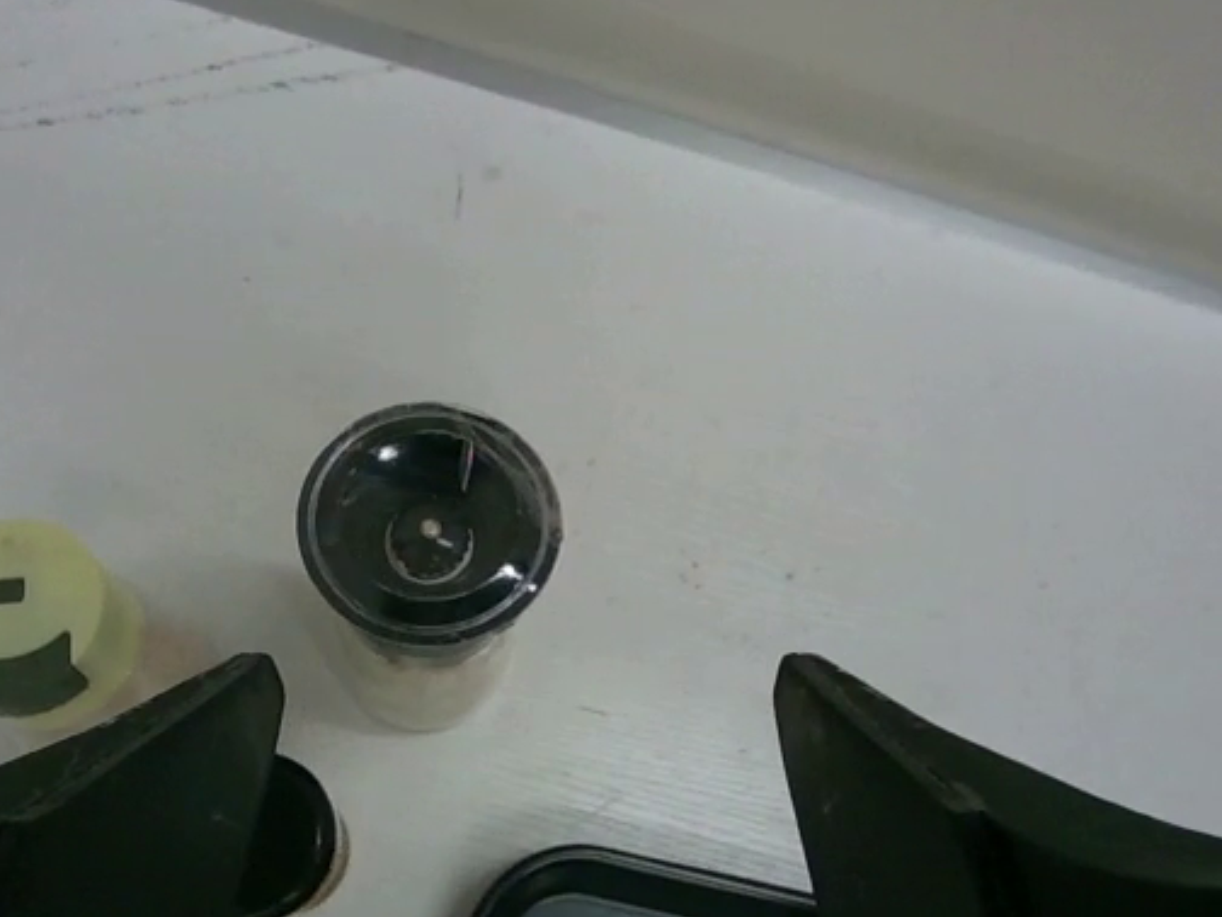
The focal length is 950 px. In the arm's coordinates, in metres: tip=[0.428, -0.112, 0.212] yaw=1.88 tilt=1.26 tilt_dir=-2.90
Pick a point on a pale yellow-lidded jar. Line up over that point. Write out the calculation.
Pale yellow-lidded jar: at (20, 629)
Spot straight below the gripper: (430, 823)
Gap right in the image: about -0.108 m
Gap up in the image: about 0.030 m
Image right, in the arm's axes = (cos(yaw), sin(yaw)) = (cos(1.88), sin(1.88)) = (-0.304, 0.953)
Image up, in the arm's axes = (-sin(yaw), cos(yaw)) = (-0.953, -0.304)
Move = gap right * image right + gap up * image up = -0.108 * (-0.304, 0.953) + 0.030 * (-0.953, -0.304) = (0.004, -0.112) m
Target = tip + move = (0.428, -0.112) + (0.004, -0.112) = (0.432, -0.224) m
Length of the move = sqrt(0.004^2 + (-0.112)^2) = 0.112 m
Already lined up (within 0.02 m)? 0.112 >= 0.02, so no
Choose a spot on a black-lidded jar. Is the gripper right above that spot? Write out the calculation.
Black-lidded jar: at (430, 510)
Spot straight below the gripper: (430, 823)
Gap right in the image: about -0.013 m
Gap up in the image: about 0.056 m
Image right, in the arm's axes = (cos(yaw), sin(yaw)) = (cos(1.88), sin(1.88)) = (-0.304, 0.953)
Image up, in the arm's axes = (-sin(yaw), cos(yaw)) = (-0.953, -0.304)
Move = gap right * image right + gap up * image up = -0.013 * (-0.304, 0.953) + 0.056 * (-0.953, -0.304) = (-0.049, -0.029) m
Target = tip + move = (0.428, -0.112) + (-0.049, -0.029) = (0.379, -0.141) m
Length of the move = sqrt((-0.049)^2 + (-0.029)^2) = 0.057 m
Lined up (within 0.02 m)? 0.057 >= 0.02, so no
